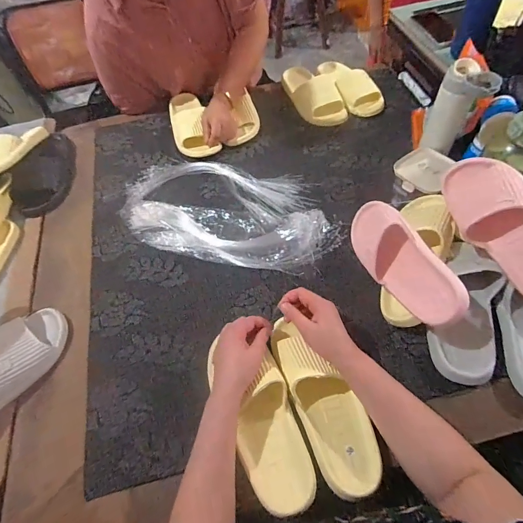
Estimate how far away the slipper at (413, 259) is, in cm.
57.3
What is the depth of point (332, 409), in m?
0.481
